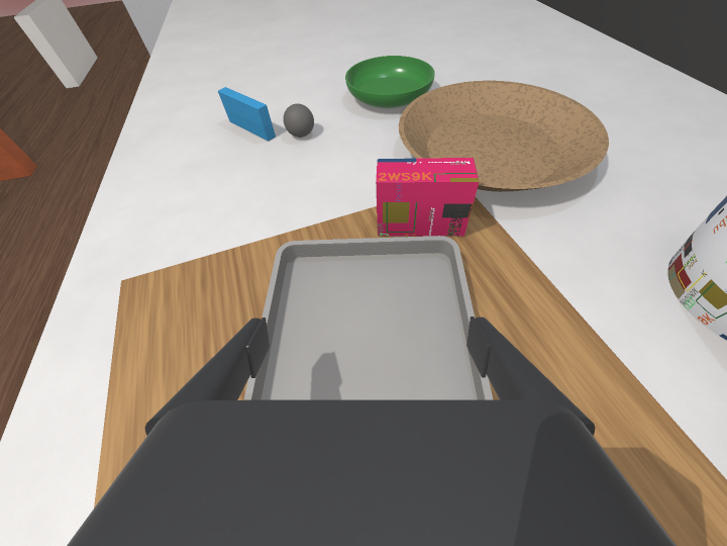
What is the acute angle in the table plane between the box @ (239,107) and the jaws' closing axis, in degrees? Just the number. 40
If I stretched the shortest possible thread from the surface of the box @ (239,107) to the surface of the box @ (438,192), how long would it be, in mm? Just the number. 155
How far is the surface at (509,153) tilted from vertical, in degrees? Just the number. 90
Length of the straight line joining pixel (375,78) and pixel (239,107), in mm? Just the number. 165
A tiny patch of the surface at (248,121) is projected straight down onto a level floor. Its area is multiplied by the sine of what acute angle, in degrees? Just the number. 0
